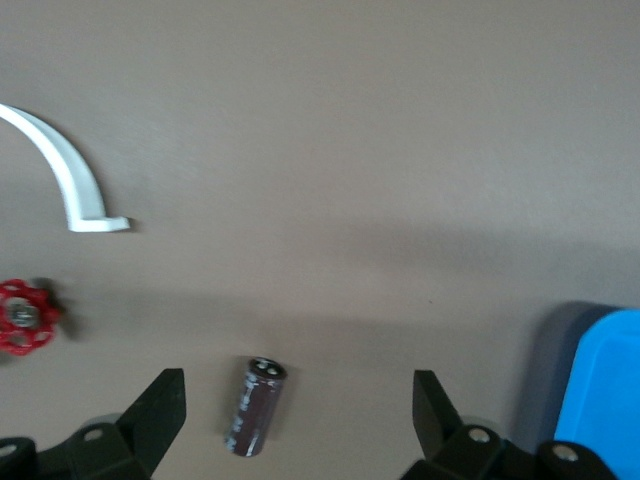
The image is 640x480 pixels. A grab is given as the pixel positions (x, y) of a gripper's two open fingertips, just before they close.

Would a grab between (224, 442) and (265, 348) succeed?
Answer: Yes

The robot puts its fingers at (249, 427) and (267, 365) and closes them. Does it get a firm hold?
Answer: No

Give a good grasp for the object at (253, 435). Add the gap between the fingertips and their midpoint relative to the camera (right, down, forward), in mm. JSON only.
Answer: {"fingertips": [[224, 390], [288, 409]], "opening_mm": 50, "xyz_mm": [-49, 116, 287]}

